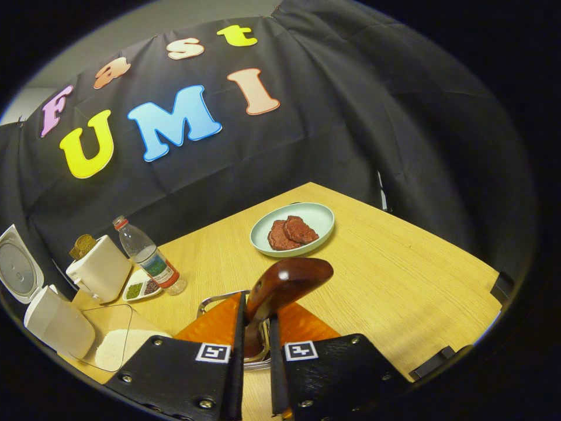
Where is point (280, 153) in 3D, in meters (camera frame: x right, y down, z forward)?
(0.004, -0.263, 0.739)

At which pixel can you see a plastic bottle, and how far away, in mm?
[148, 263], 283 mm

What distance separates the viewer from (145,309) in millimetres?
291

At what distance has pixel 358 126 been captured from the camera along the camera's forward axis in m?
0.638

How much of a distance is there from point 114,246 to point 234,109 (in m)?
0.731

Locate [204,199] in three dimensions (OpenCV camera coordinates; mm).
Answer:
(-294, -52, 695)

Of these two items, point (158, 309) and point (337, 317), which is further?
point (158, 309)

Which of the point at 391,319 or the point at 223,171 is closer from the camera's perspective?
the point at 391,319

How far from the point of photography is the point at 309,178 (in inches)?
31.40

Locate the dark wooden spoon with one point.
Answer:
(288, 279)

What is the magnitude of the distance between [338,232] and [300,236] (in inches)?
3.14

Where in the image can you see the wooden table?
(405, 275)

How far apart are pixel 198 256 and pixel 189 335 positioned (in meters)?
0.427

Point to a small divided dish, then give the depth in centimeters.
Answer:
(139, 289), 35.0 centimeters

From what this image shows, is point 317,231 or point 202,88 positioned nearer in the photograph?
point 317,231

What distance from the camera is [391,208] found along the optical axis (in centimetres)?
69.7

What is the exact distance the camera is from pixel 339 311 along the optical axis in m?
0.212

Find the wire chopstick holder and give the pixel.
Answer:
[214, 300]

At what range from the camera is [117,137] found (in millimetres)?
499

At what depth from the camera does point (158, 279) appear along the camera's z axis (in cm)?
29.9

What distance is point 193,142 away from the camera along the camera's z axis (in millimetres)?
626

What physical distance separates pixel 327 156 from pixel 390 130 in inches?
12.08

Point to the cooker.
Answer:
(58,321)
